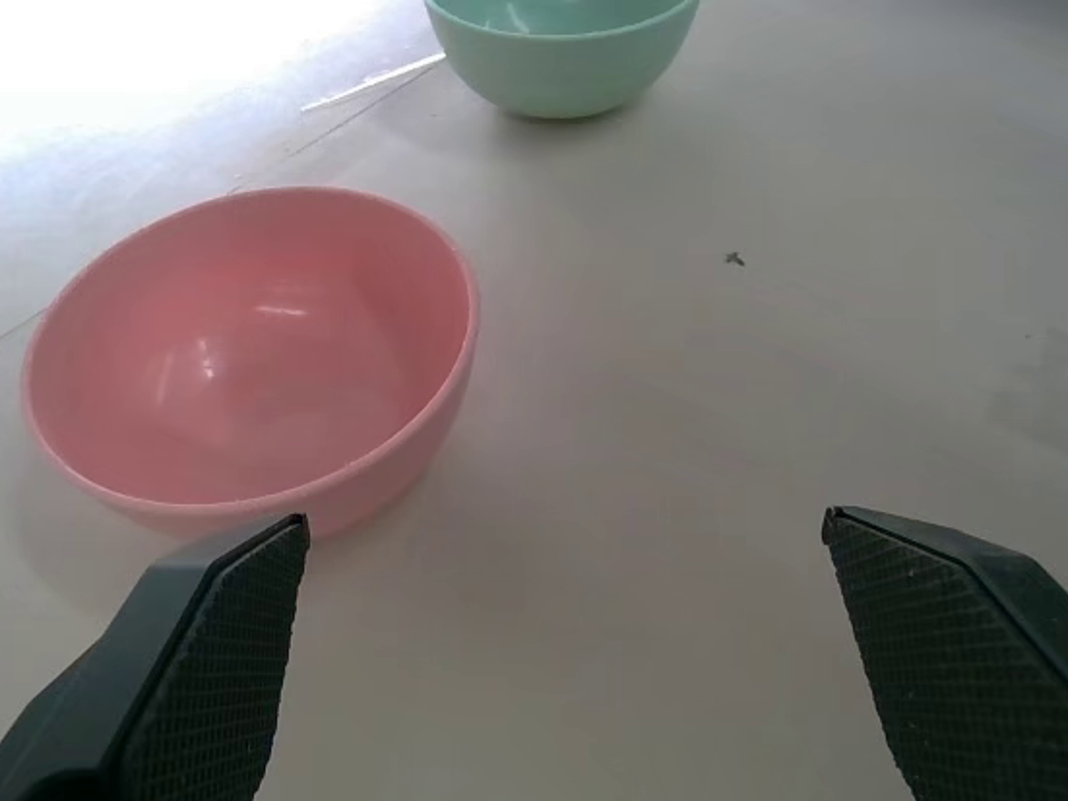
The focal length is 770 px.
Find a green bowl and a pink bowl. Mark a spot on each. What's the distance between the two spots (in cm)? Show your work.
Green bowl: pixel (561, 59), depth: about 31.9 cm
Pink bowl: pixel (262, 357), depth: about 26.9 cm
Difference in the image plane: about 17.3 cm
Depth difference = 31.9 - 26.9 = 5.0 cm
Straight-line distance = sqrt(difference in the image plane^2 + depth difference^2) = sqrt(17.3^2 + 5.0^2) = 18.0 cm
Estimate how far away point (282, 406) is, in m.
0.261
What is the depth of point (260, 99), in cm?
40.5
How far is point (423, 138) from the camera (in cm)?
37.1
